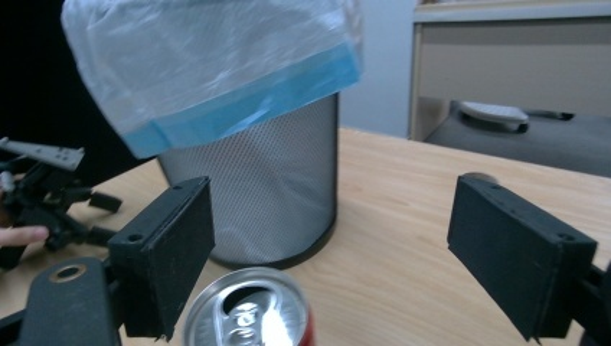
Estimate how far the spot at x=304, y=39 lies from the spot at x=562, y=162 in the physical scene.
1.798m
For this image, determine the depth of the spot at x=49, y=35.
1.115m
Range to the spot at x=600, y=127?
1.739m
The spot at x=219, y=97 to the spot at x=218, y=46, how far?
0.033m
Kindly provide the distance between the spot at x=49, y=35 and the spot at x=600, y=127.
2.655m
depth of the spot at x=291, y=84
0.216m
